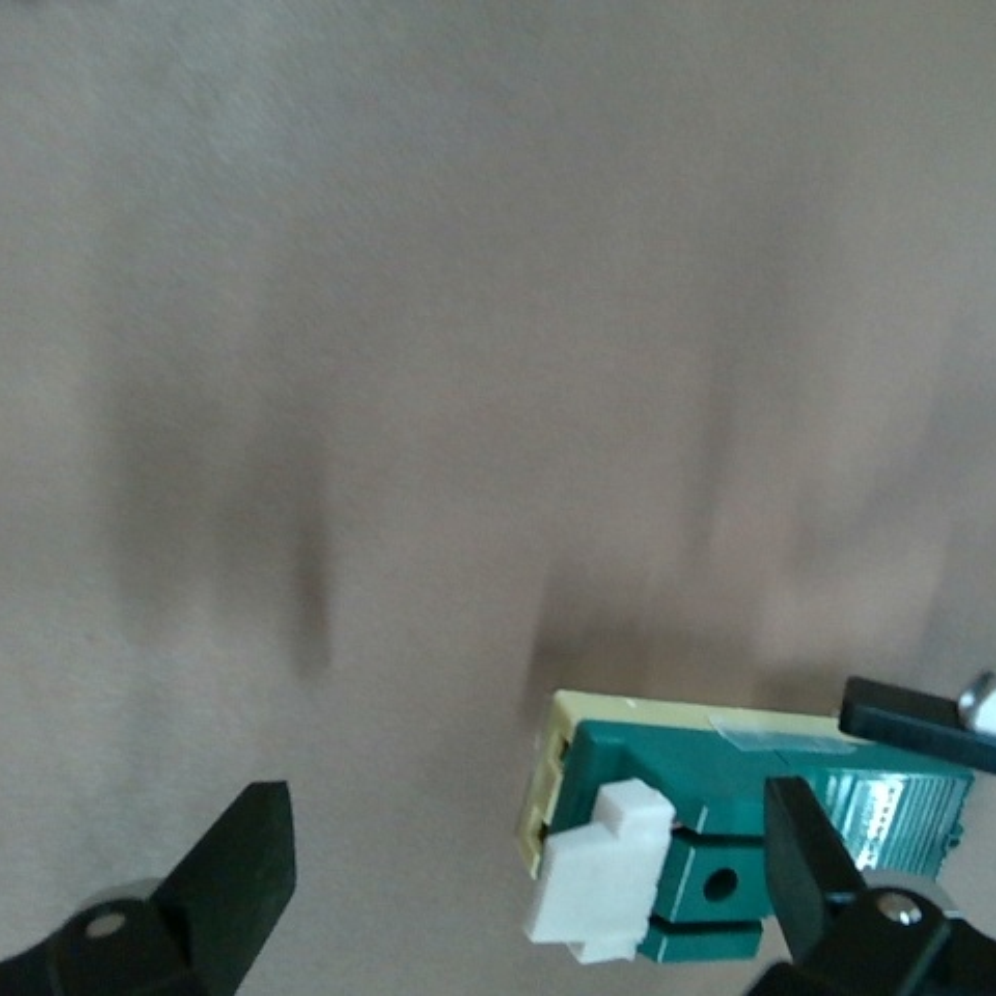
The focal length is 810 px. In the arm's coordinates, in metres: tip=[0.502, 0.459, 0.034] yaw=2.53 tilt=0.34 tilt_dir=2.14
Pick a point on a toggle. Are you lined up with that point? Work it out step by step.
Toggle: at (600, 895)
Where the gripper would land: (488, 707)
Gap right in the picture ≈ 0.013 m
Gap up in the picture ≈ -0.022 m
Picture right, in the arm's axes = (cos(yaw), sin(yaw)) = (cos(2.53), sin(2.53)) = (-0.819, 0.574)
Picture up, in the arm's axes = (-sin(yaw), cos(yaw)) = (-0.574, -0.819)
Move = gap right * picture right + gap up * picture up = 0.013 * (-0.819, 0.574) + (-0.022) * (-0.574, -0.819) = (0.002, 0.025) m
Goal = tip + move = (0.502, 0.459) + (0.002, 0.025) = (0.504, 0.484) m
Distance to move = sqrt(0.002^2 + 0.025^2) = 0.025 m
Lined up (within 0.02 m)? 0.025 >= 0.02, so no
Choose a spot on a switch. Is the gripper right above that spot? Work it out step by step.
Switch: at (712, 810)
Where the gripper would land: (488, 707)
Gap right in the picture ≈ 0.039 m
Gap up in the picture ≈ -0.009 m
Picture right, in the arm's axes = (cos(yaw), sin(yaw)) = (cos(2.53), sin(2.53)) = (-0.819, 0.574)
Picture up, in the arm's axes = (-sin(yaw), cos(yaw)) = (-0.574, -0.819)
Move = gap right * picture right + gap up * picture up = 0.039 * (-0.819, 0.574) + (-0.009) * (-0.574, -0.819) = (-0.027, 0.030) m
Goal = tip + move = (0.502, 0.459) + (-0.027, 0.030) = (0.475, 0.489) m
Distance to move = sqrt((-0.027)^2 + 0.030^2) = 0.040 m
Lined up (within 0.02 m)? 0.040 >= 0.02, so no
